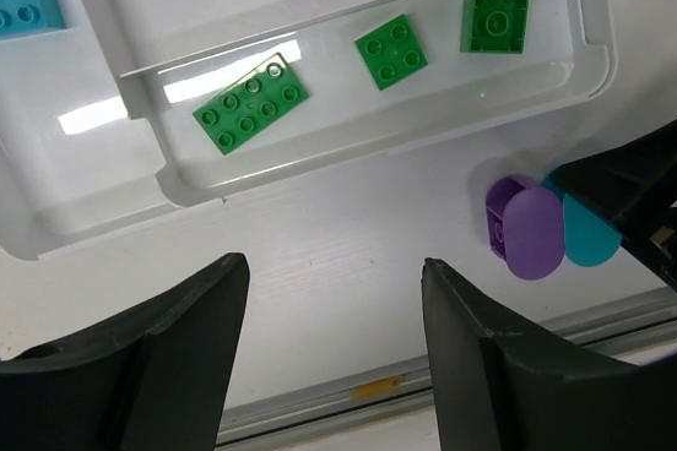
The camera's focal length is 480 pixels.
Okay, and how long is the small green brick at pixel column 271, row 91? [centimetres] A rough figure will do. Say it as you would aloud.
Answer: six centimetres
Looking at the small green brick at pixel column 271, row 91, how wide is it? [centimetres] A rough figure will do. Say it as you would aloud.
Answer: three centimetres
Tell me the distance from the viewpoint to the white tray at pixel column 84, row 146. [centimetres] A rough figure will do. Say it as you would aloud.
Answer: thirty centimetres
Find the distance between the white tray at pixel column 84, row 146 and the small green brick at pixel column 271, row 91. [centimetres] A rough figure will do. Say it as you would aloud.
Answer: thirteen centimetres
